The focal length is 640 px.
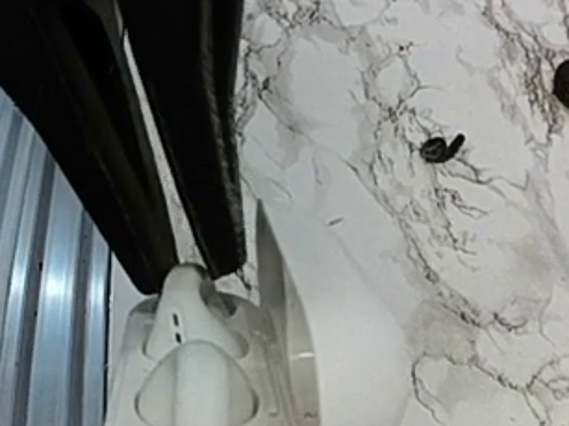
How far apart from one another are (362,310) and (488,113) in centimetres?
38.9

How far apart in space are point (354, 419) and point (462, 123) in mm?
383

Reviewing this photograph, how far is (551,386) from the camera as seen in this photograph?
30.5 centimetres

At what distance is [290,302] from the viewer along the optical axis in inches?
3.05

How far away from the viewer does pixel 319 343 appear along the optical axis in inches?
2.76

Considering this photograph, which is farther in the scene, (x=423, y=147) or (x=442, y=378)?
(x=423, y=147)

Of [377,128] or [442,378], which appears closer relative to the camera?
[442,378]

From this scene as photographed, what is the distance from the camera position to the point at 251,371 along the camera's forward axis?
0.084 metres

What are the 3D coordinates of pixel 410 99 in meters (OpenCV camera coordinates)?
(0.090, -0.078, 0.440)

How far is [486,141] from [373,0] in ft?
0.587

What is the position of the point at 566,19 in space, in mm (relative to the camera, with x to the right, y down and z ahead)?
(251, -160, 506)

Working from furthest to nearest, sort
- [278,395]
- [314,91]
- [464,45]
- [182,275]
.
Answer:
1. [464,45]
2. [314,91]
3. [182,275]
4. [278,395]

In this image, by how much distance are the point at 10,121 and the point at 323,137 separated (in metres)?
0.224

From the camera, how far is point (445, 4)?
517mm

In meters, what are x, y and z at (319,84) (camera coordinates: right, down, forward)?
(0.026, -0.091, 0.449)

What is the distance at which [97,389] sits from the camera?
0.305m

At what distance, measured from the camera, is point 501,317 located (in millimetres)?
331

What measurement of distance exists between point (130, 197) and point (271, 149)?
12.24 inches

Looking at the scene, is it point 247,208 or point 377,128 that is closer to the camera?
point 247,208

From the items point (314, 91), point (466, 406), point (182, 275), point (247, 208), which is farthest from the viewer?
point (314, 91)

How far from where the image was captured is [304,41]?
481 millimetres

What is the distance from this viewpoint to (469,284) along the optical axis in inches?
13.61

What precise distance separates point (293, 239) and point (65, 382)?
0.856 ft
